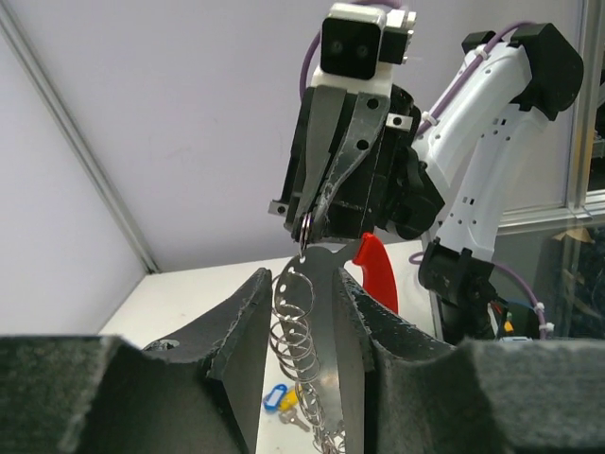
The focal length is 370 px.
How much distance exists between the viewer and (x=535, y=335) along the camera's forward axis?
520 millimetres

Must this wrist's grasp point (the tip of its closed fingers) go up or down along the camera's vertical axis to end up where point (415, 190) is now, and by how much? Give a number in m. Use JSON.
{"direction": "up", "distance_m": 0.056}

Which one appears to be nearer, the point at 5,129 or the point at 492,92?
the point at 492,92

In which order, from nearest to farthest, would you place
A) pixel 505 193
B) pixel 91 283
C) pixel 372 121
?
pixel 372 121
pixel 505 193
pixel 91 283

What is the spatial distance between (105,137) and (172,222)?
249mm

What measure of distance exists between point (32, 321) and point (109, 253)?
0.239m

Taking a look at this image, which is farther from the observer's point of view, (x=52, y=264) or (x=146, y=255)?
(x=146, y=255)

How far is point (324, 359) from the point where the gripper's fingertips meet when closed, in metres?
0.073

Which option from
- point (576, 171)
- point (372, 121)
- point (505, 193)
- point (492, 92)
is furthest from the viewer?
point (576, 171)

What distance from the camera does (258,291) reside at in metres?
0.114

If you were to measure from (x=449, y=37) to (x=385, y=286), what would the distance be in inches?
22.27

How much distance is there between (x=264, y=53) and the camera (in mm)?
681

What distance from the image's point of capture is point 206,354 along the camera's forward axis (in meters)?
0.065

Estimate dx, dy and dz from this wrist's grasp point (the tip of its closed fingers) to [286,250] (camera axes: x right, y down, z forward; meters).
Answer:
(-0.040, 0.030, 0.768)

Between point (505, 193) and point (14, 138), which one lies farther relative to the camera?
point (14, 138)

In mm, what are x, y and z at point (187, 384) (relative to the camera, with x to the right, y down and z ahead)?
(-15, 20, 48)

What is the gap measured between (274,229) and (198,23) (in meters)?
0.452

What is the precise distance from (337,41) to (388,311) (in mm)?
217

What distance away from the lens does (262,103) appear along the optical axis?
2.406ft

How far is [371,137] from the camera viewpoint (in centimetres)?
23.2

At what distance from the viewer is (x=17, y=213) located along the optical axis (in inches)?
28.13

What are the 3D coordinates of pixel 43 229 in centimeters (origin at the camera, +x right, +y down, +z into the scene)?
(-53.8, -0.3, 75.9)

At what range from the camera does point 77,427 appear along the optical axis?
3.0 centimetres

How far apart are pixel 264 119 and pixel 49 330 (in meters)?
0.605

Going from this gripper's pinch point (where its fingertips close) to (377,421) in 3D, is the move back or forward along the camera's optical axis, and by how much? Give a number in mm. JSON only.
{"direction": "back", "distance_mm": 86}

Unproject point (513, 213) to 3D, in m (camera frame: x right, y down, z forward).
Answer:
(0.434, -0.036, 0.757)

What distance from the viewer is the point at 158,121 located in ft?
2.623
